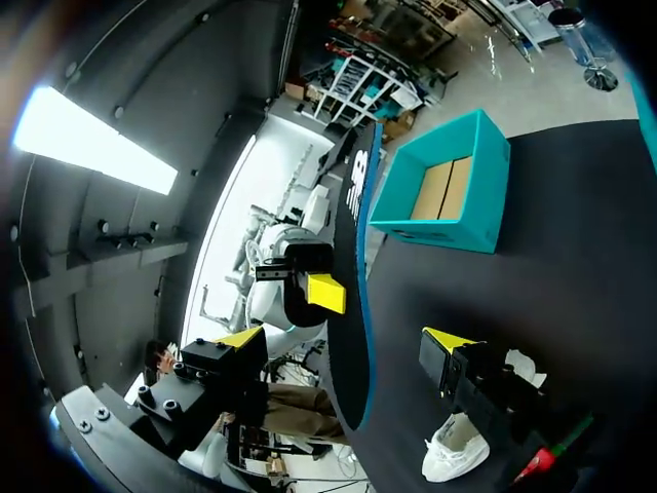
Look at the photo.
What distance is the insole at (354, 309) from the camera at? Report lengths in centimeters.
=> roughly 14.2 centimeters
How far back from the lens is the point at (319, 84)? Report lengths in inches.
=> roughly 114.0 inches
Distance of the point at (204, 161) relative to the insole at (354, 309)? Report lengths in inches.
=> roughly 201.5 inches
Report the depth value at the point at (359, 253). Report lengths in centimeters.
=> roughly 13.1 centimeters
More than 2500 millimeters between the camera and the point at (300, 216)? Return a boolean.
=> true
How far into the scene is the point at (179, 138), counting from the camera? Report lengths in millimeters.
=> roughly 2428 millimeters
